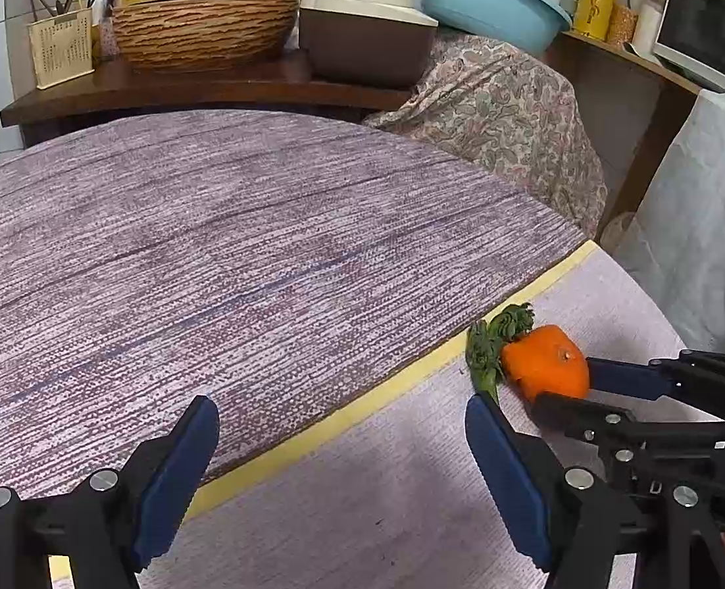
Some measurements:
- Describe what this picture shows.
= Black and dark blue gripper fingers reach over a round table with a striped purple-grey covering, where an orange item and some leafy greens lie, with a basket and other containers on a wooden surface behind.
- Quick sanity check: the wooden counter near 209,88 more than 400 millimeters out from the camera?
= yes
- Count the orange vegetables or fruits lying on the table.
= There is one.
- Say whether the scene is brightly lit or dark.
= Brightly lit
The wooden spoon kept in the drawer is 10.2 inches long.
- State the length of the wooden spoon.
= 10.2 inches
